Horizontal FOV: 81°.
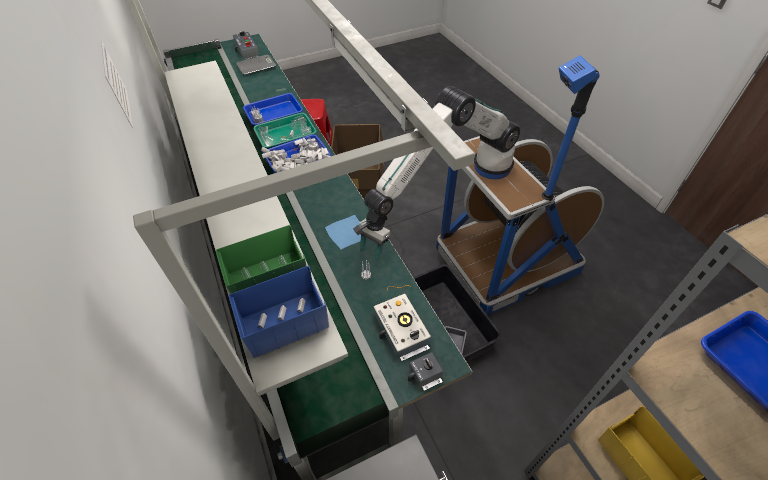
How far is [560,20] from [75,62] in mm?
3156

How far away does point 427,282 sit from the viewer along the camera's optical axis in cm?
260.2

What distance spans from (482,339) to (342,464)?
94.7 cm

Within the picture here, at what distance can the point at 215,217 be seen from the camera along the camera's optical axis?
1.61m

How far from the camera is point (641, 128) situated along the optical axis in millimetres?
2946

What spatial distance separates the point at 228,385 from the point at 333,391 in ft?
1.60

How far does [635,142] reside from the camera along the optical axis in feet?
9.92

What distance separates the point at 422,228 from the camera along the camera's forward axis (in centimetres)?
295.7

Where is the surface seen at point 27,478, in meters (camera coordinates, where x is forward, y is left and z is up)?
(0.426, 0.338, -0.226)

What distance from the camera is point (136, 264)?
1.06 metres

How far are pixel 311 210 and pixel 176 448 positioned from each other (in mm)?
1278

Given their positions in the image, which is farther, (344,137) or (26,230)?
(344,137)

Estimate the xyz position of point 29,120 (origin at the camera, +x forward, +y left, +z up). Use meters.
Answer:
(0.742, 0.586, 0.198)

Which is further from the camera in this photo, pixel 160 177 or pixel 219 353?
pixel 160 177

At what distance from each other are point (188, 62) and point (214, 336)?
102.21 inches

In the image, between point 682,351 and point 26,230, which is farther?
point 682,351

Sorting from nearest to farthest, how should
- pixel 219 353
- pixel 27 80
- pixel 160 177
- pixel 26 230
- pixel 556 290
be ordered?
pixel 26 230 → pixel 27 80 → pixel 219 353 → pixel 160 177 → pixel 556 290

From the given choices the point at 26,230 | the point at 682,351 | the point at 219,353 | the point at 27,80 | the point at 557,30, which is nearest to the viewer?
the point at 26,230

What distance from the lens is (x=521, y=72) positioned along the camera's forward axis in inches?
150.97

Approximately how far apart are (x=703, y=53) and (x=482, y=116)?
166.1cm

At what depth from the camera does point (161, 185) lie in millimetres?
1868

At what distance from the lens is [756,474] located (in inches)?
38.88

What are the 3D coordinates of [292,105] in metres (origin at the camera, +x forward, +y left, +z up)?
(2.581, 0.526, 0.773)
